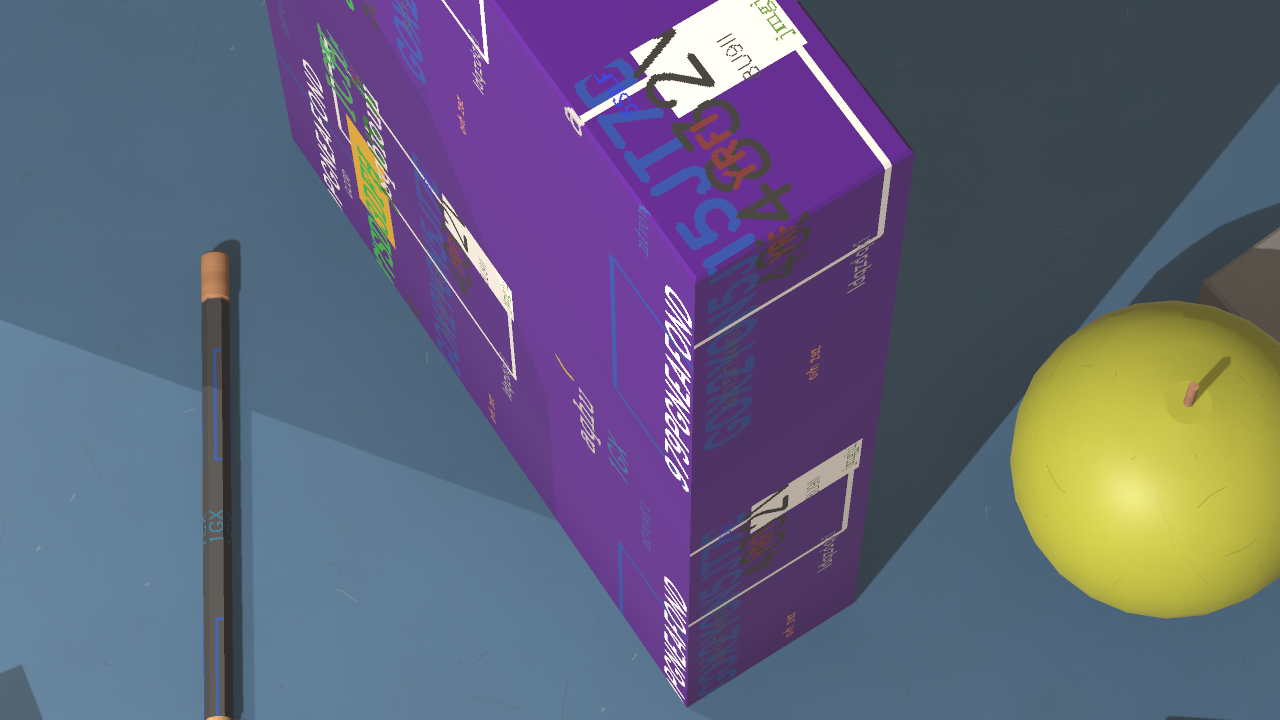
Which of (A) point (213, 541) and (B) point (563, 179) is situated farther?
(A) point (213, 541)

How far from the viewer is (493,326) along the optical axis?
0.944 meters

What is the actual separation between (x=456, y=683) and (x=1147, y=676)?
0.585ft

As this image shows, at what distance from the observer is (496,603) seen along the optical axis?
99.9 cm

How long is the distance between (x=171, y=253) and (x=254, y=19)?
0.075 meters

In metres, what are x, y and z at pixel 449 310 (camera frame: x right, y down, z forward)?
(-0.049, -0.013, 0.984)

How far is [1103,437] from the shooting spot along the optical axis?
0.942 meters

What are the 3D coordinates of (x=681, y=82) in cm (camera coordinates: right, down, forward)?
(0.8, -5.5, 76.3)

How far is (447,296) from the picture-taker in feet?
3.202

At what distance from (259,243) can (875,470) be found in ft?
0.585

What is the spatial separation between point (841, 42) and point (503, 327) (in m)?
0.177

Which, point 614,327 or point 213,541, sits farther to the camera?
point 213,541

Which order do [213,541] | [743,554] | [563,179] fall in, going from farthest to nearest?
[213,541] > [743,554] > [563,179]

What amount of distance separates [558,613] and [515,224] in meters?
0.168

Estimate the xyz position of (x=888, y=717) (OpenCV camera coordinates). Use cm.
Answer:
(6.4, 9.2, 98.6)

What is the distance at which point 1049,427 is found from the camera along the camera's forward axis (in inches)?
37.50

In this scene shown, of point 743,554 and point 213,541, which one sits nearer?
point 743,554

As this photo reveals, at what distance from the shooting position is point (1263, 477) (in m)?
0.939

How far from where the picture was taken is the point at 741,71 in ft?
2.505

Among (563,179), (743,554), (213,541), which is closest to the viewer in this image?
(563,179)

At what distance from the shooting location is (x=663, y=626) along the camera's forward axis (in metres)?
0.956

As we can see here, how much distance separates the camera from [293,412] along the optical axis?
3.348 ft

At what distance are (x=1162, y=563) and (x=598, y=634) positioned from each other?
0.150m
